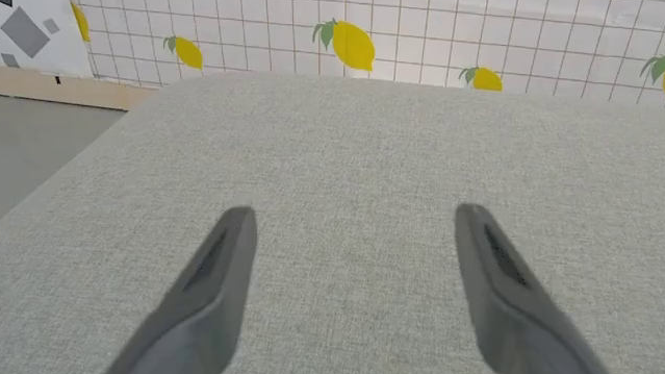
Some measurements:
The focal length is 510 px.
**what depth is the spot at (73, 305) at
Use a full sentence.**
The picture puts the spot at (73, 305) at a depth of 25.1 cm.

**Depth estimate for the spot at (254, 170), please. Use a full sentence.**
The spot at (254, 170) lies at roughly 34.4 cm from the camera.

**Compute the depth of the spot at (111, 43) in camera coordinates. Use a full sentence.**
The camera sees the spot at (111, 43) at a depth of 105.4 cm.

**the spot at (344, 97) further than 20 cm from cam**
Yes

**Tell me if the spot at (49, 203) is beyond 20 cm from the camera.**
Yes

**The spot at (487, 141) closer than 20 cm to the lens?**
No

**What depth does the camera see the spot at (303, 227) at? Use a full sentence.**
In this image, the depth of the spot at (303, 227) is roughly 29.5 cm.

